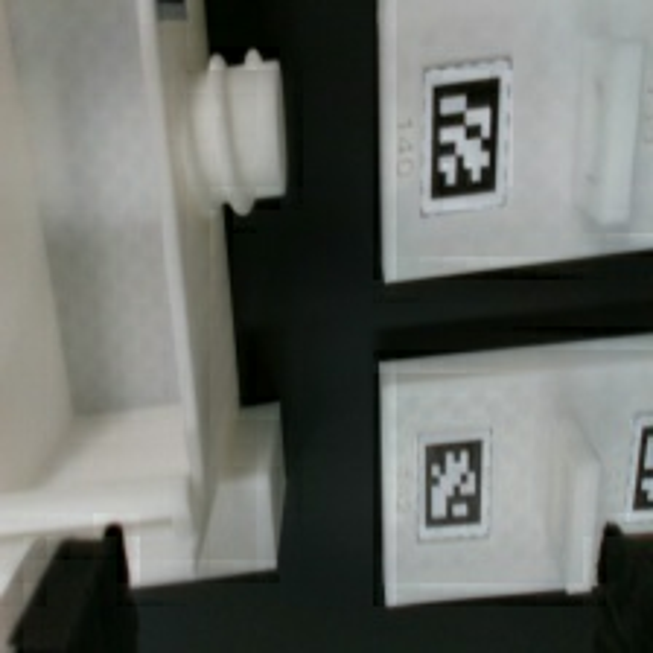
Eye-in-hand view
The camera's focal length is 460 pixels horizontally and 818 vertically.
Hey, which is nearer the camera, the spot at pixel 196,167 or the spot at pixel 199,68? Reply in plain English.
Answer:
When the spot at pixel 196,167 and the spot at pixel 199,68 are compared by distance to the camera, the closer is the spot at pixel 196,167.
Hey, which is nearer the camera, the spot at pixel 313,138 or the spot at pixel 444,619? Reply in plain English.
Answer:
When the spot at pixel 313,138 and the spot at pixel 444,619 are compared by distance to the camera, the closer is the spot at pixel 313,138.
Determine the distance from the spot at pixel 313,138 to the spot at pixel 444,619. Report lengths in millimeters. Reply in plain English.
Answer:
A string stretched from the spot at pixel 313,138 to the spot at pixel 444,619 would measure 123 mm.
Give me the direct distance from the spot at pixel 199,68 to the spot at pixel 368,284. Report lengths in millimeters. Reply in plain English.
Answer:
The direct distance between the spot at pixel 199,68 and the spot at pixel 368,284 works out to 68 mm.
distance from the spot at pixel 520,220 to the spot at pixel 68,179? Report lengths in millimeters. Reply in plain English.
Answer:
Measured in 3D, the distance from the spot at pixel 520,220 to the spot at pixel 68,179 is 148 mm.
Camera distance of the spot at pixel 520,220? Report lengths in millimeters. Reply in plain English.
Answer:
The estimated depth of the spot at pixel 520,220 from the camera is 146 mm.
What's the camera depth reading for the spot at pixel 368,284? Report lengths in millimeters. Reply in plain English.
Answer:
The camera sees the spot at pixel 368,284 at a depth of 163 mm.
